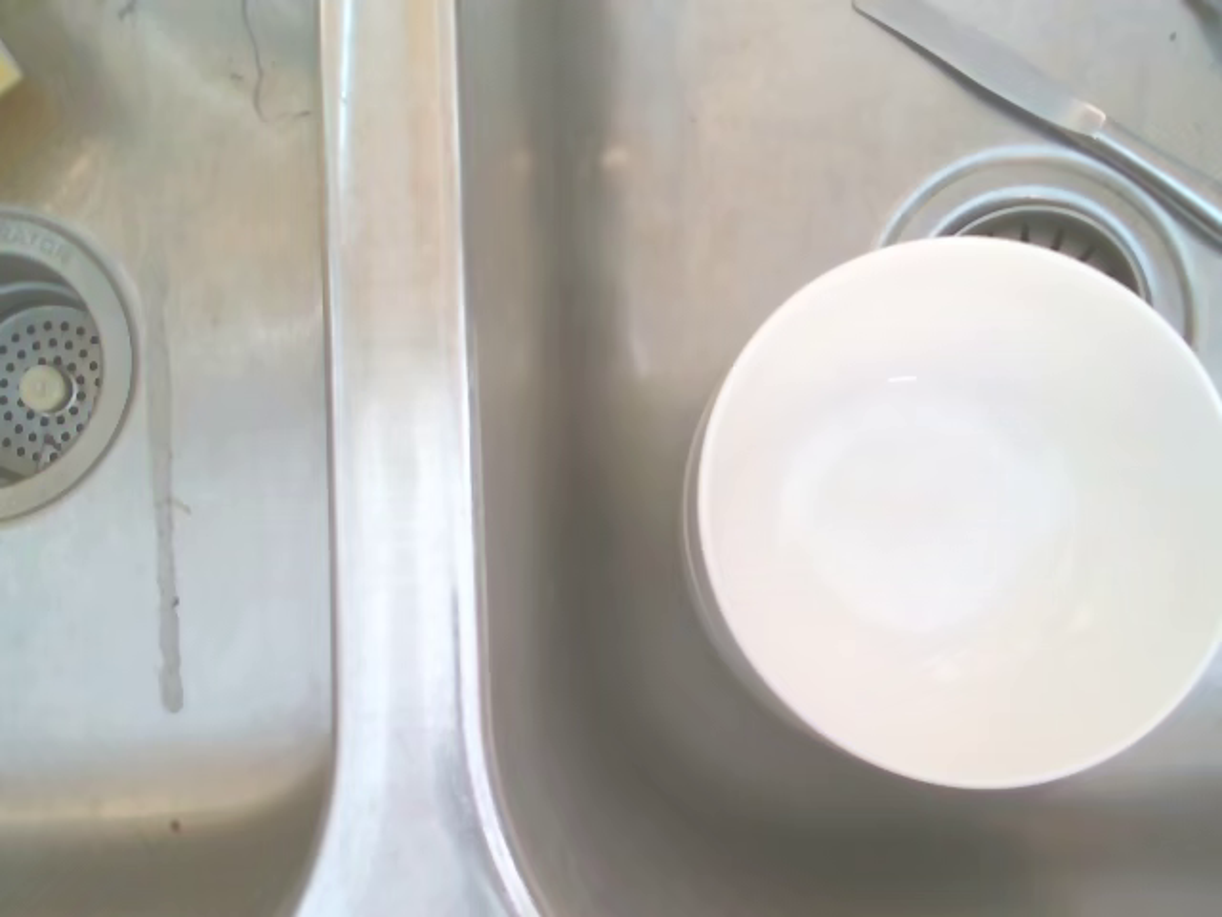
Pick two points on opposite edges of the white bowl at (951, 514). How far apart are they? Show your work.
Actual size ≈ 14.8 cm
Opposite edges: (953, 239), (953, 784)
Size in the image = 784 − 239 = 545 px
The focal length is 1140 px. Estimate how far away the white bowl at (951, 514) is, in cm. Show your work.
Distance = focal length × actual size ÷ size in the image = 1140 × 14.8 ÷ 545 = 31.0 cm
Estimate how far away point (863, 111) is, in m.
0.430
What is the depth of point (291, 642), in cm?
41.7
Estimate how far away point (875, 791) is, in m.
0.415
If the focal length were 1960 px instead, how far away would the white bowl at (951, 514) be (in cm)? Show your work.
Distance = focal length × actual size ÷ size in the image = 1960 × 14.8 ÷ 545 = 53.2 cm
